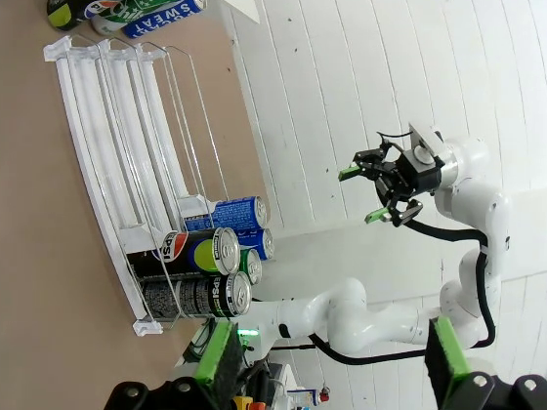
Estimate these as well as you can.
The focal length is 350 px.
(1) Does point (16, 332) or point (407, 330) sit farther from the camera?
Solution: point (407, 330)
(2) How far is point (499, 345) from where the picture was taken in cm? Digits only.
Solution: 191
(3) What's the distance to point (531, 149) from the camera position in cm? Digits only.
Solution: 157
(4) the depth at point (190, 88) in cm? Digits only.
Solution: 68
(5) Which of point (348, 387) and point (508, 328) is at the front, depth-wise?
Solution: point (508, 328)
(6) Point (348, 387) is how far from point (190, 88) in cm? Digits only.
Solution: 225
